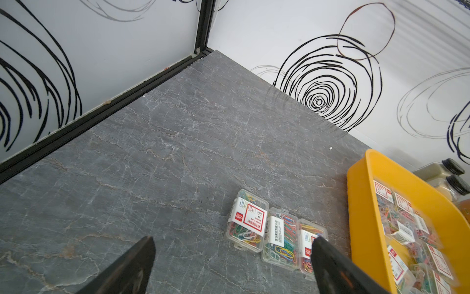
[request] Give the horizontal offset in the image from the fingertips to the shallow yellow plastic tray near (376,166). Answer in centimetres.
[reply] 33.9 centimetres right
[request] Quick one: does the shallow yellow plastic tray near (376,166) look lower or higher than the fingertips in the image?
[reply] higher
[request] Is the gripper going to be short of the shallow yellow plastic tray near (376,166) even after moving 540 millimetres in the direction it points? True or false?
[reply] false
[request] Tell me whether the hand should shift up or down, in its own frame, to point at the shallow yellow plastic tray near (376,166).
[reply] down
